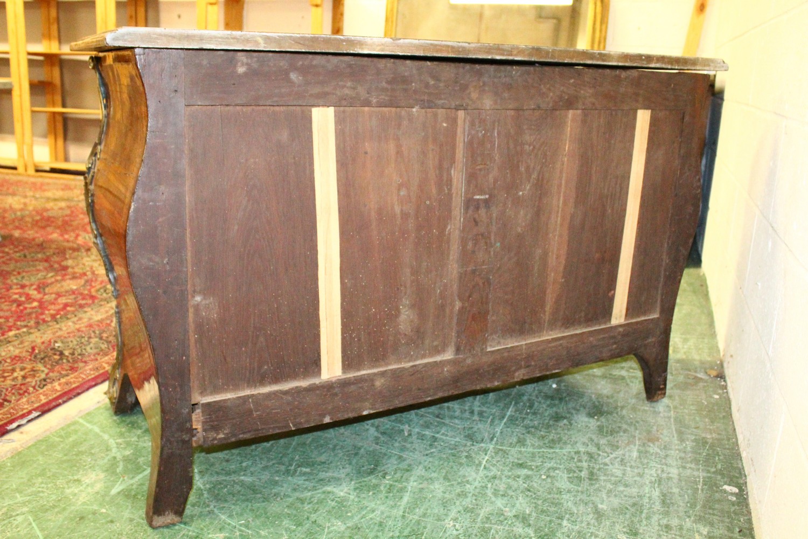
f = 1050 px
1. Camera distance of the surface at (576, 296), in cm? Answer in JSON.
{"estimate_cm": 234.6}
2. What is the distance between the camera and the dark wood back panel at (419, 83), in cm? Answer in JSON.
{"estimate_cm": 199.4}
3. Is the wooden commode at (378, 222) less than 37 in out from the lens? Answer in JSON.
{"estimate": false}
